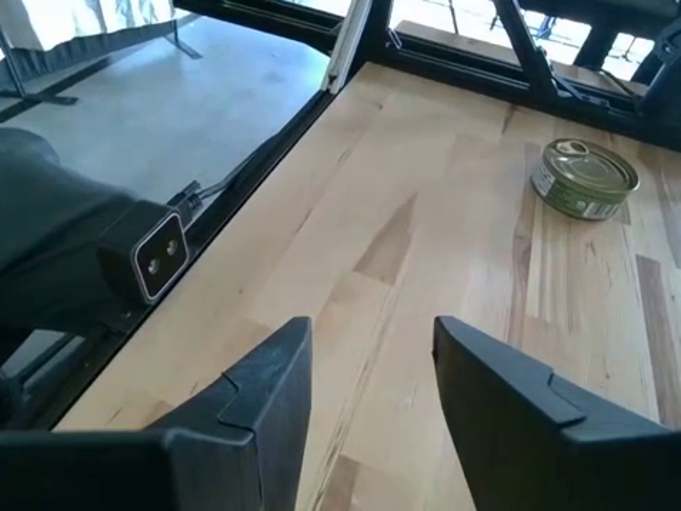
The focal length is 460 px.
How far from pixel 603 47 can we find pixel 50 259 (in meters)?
0.925

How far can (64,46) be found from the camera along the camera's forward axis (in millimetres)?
2034

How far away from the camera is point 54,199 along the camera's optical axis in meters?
0.504

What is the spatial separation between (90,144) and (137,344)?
176.0 cm

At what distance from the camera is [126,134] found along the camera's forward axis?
182.0 centimetres

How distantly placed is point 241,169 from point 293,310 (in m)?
0.157

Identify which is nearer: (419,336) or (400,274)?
(419,336)

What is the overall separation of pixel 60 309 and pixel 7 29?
6.499 feet

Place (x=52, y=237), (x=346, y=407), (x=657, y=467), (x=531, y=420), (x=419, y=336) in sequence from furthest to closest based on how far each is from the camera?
(x=52, y=237), (x=419, y=336), (x=346, y=407), (x=531, y=420), (x=657, y=467)

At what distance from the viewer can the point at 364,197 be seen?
1.298ft

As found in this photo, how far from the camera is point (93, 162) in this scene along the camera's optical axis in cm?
168.0

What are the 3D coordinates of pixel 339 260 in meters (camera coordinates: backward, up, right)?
(-0.340, -0.004, -0.001)

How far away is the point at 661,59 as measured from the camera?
1.657 feet

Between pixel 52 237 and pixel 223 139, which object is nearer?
pixel 52 237

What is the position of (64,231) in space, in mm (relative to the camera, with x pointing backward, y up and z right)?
(-495, 25, -297)

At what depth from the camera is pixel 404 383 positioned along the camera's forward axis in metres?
0.276

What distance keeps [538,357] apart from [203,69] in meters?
2.368

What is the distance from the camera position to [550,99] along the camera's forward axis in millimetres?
550

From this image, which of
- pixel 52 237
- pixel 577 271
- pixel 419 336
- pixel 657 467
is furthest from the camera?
pixel 52 237

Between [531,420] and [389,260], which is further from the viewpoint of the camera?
[389,260]

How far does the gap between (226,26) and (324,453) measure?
294.4cm

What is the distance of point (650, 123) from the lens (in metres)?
0.531

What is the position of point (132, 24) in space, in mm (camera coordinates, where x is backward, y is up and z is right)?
(-2234, 1122, -1014)
